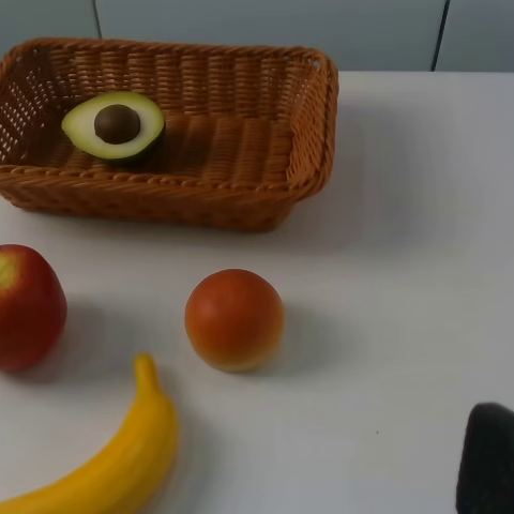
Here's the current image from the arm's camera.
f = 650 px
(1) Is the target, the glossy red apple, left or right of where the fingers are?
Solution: left
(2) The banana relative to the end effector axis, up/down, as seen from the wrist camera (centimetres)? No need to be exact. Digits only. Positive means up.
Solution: -17
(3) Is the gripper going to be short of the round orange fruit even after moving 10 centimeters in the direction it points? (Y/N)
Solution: Y
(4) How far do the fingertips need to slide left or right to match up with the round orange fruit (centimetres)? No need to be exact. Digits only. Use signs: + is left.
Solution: -3
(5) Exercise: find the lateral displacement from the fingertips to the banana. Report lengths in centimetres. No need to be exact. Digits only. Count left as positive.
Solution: +4
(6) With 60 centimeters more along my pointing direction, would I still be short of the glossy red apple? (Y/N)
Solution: N
